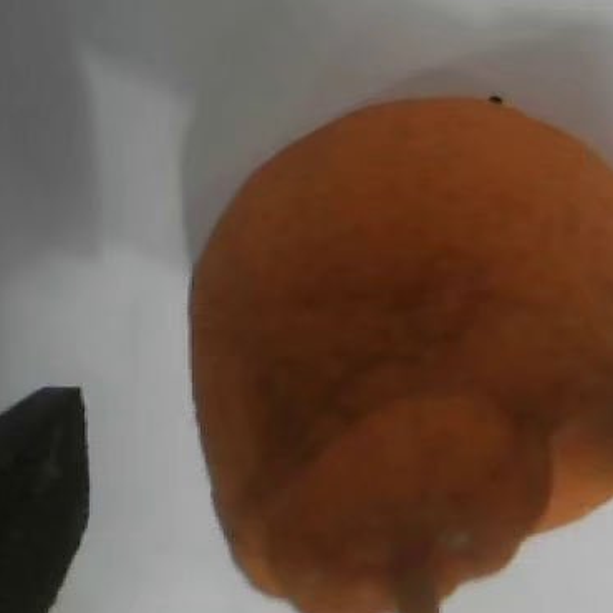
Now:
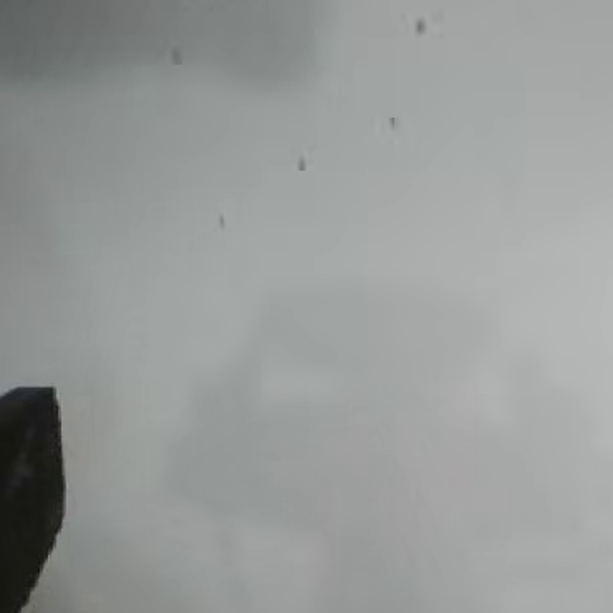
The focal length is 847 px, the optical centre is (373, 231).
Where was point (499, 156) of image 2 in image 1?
out of view
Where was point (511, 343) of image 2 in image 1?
out of view
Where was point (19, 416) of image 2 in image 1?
on the gripper
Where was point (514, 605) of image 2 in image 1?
out of view
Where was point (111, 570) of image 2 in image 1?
out of view
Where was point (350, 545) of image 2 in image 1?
out of view
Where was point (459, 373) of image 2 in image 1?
out of view
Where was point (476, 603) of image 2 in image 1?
out of view
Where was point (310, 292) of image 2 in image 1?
out of view
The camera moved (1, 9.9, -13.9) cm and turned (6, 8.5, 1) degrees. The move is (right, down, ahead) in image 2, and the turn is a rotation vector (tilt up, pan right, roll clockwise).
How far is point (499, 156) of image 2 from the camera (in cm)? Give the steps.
Same point in image 1: out of view, so can't triangulate
Depth by eye ≈ 30.1 cm
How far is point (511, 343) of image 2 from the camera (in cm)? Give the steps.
Same point in image 1: out of view, so can't triangulate
Depth by eye ≈ 31.5 cm
